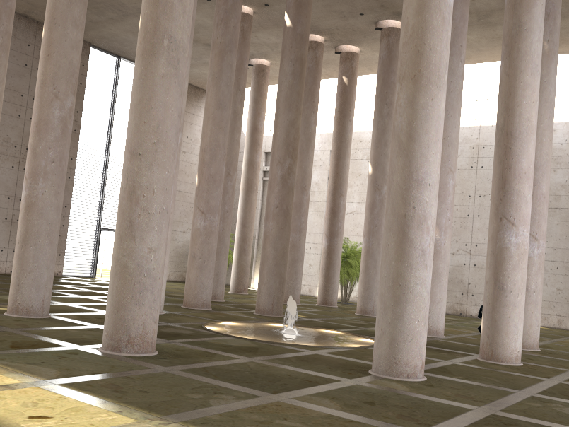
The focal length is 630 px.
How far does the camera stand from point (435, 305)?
54.1ft

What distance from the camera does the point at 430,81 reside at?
9.69 metres

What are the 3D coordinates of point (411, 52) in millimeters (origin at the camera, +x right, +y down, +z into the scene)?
(1992, -2517, 9808)

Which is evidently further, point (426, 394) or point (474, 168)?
point (474, 168)

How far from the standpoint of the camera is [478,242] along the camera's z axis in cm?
2655

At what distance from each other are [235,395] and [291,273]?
658 inches

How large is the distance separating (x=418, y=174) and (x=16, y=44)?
21276mm

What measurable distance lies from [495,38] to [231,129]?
10.3 metres

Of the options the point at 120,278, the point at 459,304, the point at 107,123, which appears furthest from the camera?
the point at 107,123

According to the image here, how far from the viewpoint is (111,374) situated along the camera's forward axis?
25.4 feet

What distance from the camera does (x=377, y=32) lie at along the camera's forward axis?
77.4 feet

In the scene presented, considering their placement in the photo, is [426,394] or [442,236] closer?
[426,394]

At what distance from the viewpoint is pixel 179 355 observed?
31.4 ft

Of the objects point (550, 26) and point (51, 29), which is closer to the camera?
point (51, 29)

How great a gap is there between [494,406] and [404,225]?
113 inches

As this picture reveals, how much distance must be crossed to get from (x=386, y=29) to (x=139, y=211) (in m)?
15.8

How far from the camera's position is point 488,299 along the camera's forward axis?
12.6 metres

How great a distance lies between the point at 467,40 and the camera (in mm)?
23559

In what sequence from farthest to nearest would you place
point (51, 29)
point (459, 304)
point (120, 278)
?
point (459, 304) → point (51, 29) → point (120, 278)

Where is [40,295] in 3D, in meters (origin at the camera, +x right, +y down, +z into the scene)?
(-4.87, 1.64, 12.54)

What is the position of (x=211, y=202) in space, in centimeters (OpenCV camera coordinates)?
(-210, -32, 1814)

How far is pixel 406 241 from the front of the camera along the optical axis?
9.51 meters

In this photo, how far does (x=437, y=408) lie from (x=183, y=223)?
88.1 ft
